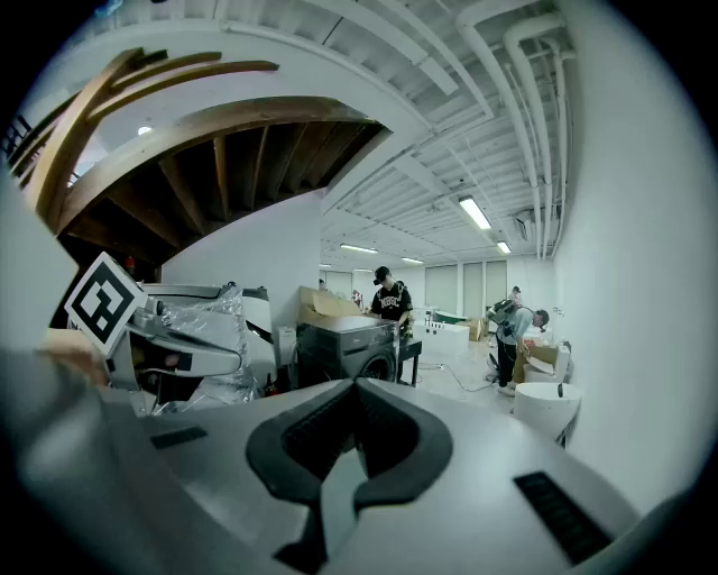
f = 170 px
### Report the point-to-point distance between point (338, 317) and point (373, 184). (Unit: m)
1.95 m.

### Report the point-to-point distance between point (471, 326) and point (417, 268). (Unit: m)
2.67 m.

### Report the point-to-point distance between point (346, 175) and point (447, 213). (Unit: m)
2.20 m.

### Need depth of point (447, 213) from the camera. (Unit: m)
2.86 m.

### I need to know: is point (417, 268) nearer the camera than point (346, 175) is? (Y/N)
N.

